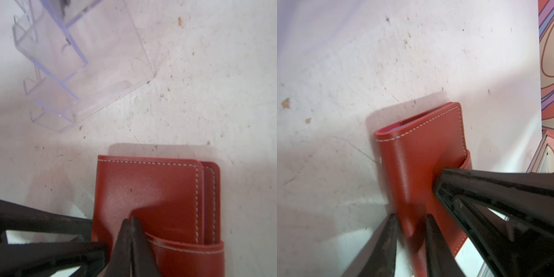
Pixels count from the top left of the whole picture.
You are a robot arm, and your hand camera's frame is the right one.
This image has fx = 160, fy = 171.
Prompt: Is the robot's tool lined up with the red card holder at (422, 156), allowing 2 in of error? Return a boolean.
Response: True

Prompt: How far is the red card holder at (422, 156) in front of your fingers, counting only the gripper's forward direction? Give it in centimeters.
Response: It's 1.6 cm.

